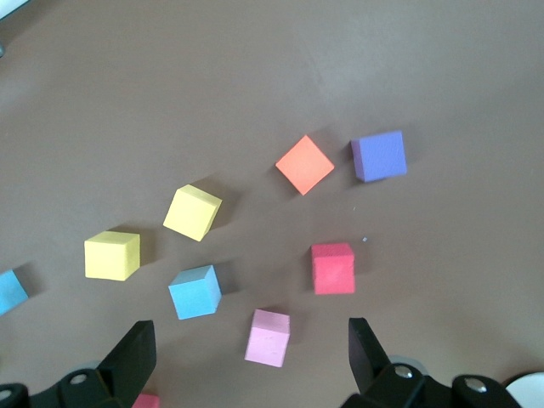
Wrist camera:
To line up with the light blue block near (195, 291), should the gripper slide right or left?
Left.
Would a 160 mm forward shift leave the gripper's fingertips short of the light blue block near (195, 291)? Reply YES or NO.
YES.
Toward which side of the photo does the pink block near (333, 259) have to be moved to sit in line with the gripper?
Left.
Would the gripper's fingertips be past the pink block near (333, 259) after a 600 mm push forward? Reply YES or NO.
YES.
